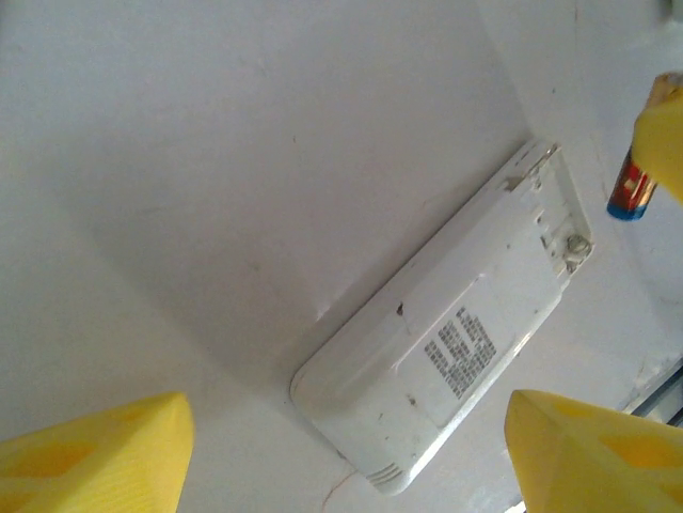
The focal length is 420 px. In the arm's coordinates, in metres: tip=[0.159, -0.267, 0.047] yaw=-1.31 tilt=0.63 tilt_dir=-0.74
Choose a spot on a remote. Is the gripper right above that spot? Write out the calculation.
Remote: at (448, 342)
Going straight down, the gripper lands at: (297, 371)
Offset right in the image ≈ 0.043 m
Offset up in the image ≈ 0.005 m
Image right, in the arm's axes = (cos(yaw), sin(yaw)) = (cos(-1.31), sin(-1.31)) = (0.258, -0.966)
Image up, in the arm's axes = (-sin(yaw), cos(yaw)) = (0.966, 0.258)
Move = offset right × image right + offset up × image up = 0.043 × (0.258, -0.966) + 0.005 × (0.966, 0.258) = (0.016, -0.040) m
New position = tip + move = (0.159, -0.267) + (0.016, -0.040) = (0.175, -0.307) m
Distance to move = √(0.016² + (-0.040)²) = 0.043 m
Lined up (within 0.02 m)? 0.043 ≥ 0.02, so no
